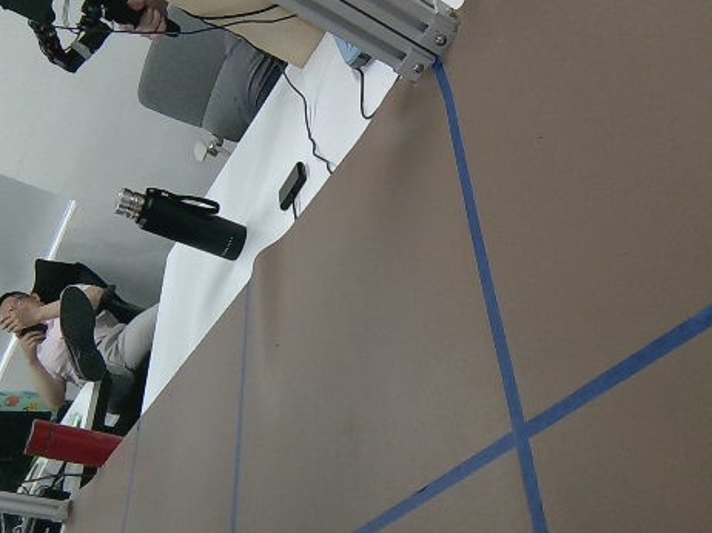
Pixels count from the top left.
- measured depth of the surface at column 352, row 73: 113.3 cm
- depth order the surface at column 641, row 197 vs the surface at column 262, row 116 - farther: the surface at column 262, row 116
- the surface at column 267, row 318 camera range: 80.4 cm
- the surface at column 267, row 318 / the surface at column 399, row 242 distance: 26.3 cm
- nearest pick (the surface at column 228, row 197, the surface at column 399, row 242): the surface at column 399, row 242
